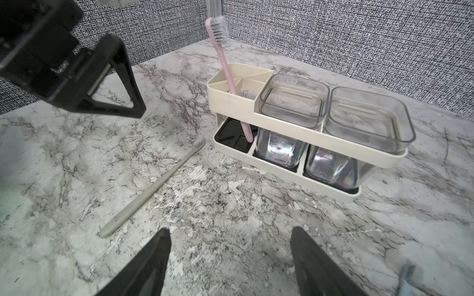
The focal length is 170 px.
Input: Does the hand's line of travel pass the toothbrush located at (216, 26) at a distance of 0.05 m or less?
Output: nope
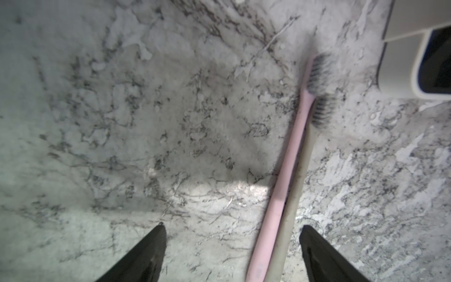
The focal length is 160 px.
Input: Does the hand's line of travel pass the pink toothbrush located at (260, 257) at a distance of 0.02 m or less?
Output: nope
